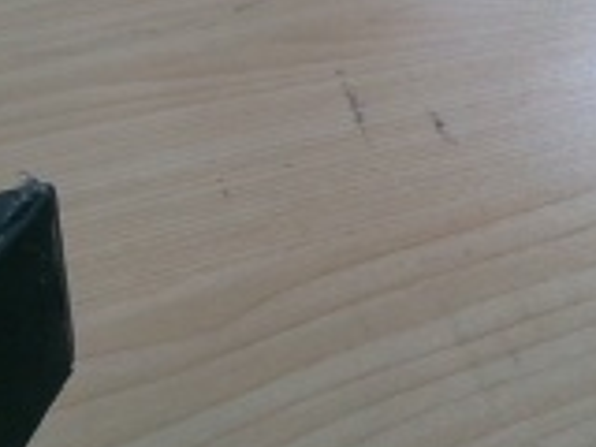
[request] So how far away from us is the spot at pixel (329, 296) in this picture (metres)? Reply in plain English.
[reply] 0.192 meters, roughly.
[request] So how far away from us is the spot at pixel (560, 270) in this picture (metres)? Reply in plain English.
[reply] 0.187 meters, roughly.
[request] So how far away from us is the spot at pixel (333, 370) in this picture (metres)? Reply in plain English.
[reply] 0.177 meters, roughly.
